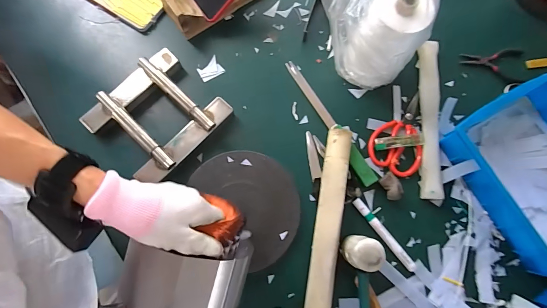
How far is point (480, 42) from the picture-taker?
669 mm

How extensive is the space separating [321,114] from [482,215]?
326 mm

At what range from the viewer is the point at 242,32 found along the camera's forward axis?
60.3 cm

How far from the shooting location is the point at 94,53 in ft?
1.875

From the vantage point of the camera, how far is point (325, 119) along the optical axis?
21.94 inches

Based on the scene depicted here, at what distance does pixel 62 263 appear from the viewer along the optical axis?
36.8 centimetres

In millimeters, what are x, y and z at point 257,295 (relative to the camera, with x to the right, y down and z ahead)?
(-25, 226, 490)

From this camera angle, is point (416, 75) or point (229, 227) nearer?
point (229, 227)

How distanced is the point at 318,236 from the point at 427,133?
277 mm

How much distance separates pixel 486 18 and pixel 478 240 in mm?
471

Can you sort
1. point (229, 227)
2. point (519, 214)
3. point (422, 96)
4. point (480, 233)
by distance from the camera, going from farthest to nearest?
point (422, 96) > point (480, 233) > point (519, 214) > point (229, 227)

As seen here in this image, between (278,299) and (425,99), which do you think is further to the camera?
(425,99)

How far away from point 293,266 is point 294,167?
163 millimetres

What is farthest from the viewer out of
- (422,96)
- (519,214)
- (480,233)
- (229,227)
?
(422,96)

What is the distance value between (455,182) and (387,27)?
297mm

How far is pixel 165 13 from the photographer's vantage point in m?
0.600

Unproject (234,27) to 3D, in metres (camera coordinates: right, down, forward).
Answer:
(-0.077, -0.251, 0.606)

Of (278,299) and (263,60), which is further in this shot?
(263,60)

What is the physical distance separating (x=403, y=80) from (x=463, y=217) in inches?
10.72

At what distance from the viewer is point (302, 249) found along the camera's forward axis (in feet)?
1.632

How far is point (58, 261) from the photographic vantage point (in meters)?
0.364

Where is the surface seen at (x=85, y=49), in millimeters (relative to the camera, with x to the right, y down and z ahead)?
(-352, -196, 574)

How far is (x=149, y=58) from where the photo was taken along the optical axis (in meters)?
0.567
